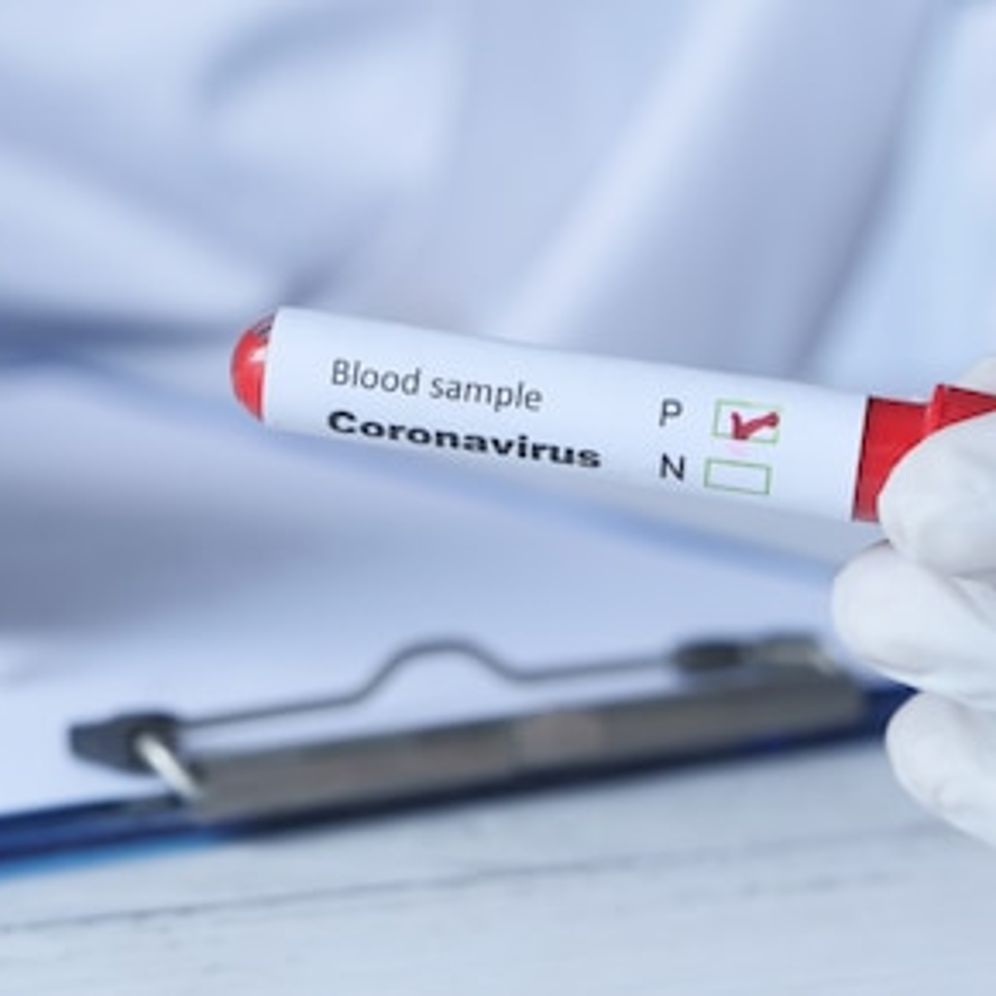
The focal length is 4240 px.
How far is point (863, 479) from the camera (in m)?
0.464
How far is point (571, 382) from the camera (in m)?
0.461
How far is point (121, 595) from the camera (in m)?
0.607
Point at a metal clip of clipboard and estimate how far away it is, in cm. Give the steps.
Position in the image: (489, 747)
Endpoints: (77, 753), (867, 692)
Size in pixels = sqrt((867 - 77)**2 + (753 - 692)**2) = 792 px
Physical size ~ 10.3 cm
Depth = focal length * physical size / size in pixels = 4240 * 10.3 / 792 = 55.1 cm
